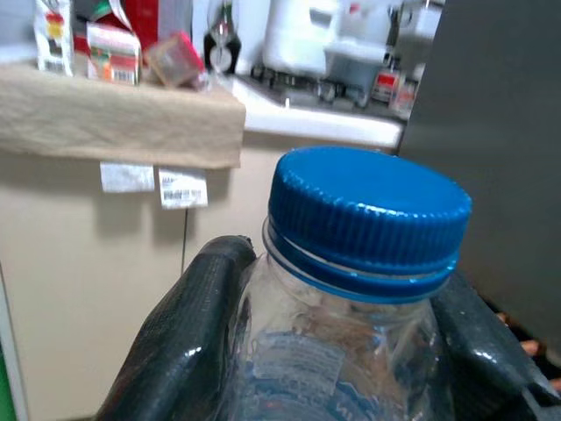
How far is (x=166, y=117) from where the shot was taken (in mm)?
496

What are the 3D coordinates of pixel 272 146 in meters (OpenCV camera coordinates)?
(-0.019, -0.109, 0.589)

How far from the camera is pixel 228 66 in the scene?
3.019 ft

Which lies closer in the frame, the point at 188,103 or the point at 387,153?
the point at 188,103

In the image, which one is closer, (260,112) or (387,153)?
(260,112)

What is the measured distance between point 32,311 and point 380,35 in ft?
3.332

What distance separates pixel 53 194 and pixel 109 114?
5.99 inches

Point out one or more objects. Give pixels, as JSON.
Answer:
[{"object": "blue cap", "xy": [369, 219]}]

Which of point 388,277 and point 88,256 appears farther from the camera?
point 88,256

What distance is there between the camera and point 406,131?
0.640 m

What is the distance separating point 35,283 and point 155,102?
0.356 meters

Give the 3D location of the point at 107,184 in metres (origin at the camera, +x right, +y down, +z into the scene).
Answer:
(-0.250, -0.039, 0.499)

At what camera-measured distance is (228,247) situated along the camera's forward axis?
3.17 inches

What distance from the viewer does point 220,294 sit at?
0.067m

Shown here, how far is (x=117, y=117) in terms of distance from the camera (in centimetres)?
47.7

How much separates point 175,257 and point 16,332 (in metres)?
0.293

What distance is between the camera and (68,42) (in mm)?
480

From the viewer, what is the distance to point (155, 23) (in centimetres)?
76.7
